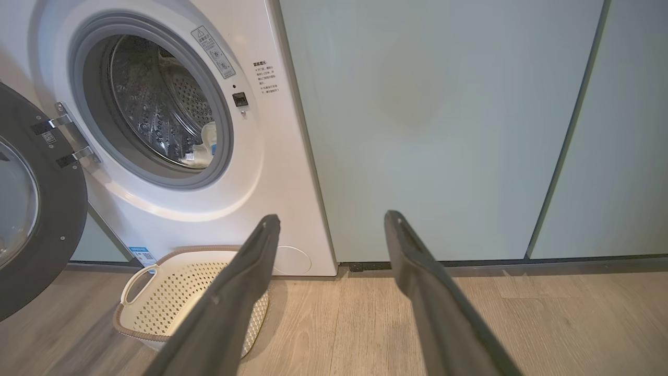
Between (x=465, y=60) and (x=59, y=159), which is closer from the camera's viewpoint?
(x=465, y=60)

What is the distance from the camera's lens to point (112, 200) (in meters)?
0.587

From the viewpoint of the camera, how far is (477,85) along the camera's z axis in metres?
0.355

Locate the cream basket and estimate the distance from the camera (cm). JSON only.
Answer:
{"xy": [172, 292], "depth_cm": 63.4}

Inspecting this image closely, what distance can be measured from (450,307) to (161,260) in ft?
2.382

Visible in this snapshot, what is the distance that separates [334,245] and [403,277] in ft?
1.632

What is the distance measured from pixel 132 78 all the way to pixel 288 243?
0.550m

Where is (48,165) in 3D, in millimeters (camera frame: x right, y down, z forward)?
(-544, -45, 456)

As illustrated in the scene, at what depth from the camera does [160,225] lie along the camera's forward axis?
614 millimetres

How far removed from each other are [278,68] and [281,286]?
53.2 cm

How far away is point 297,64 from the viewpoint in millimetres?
367

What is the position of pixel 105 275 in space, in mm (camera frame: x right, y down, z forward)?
(-791, 304, 852)

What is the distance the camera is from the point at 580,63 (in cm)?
32.3

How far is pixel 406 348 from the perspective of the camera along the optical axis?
495 millimetres

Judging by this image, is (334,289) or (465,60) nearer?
(465,60)

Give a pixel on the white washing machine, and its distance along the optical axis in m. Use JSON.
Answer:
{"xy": [282, 172], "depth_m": 0.478}

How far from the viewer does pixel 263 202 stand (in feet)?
1.727

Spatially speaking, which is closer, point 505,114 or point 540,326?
point 505,114

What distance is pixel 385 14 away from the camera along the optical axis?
0.321m
